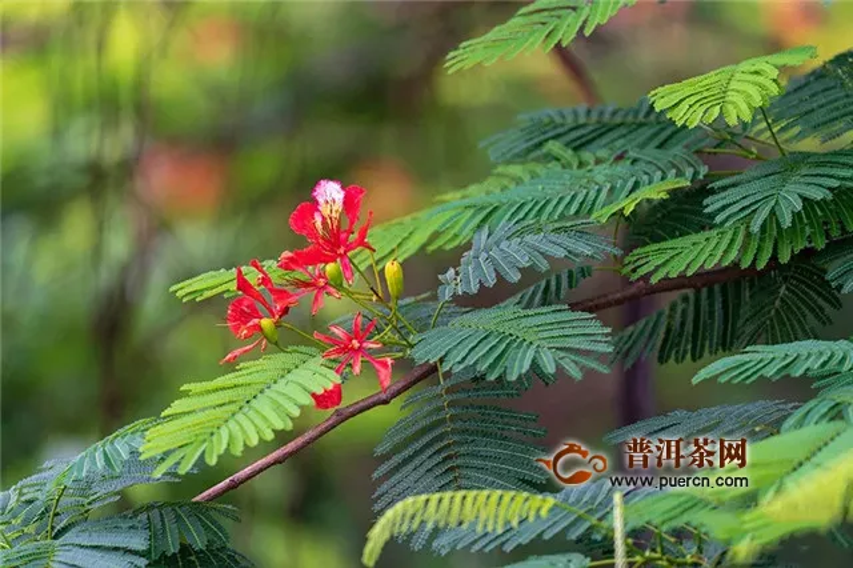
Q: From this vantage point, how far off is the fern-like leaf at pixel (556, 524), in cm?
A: Somewhere near 141.0 centimetres.
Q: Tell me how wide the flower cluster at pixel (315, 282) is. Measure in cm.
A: About 13.5 centimetres, judging by the image.
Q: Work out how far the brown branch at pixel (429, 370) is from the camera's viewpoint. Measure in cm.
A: The brown branch at pixel (429, 370) sits about 160.7 centimetres away.
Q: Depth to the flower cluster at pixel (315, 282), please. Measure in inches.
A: 64.1 inches from the camera.
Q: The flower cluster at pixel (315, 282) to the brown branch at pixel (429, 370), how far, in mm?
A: 135 millimetres
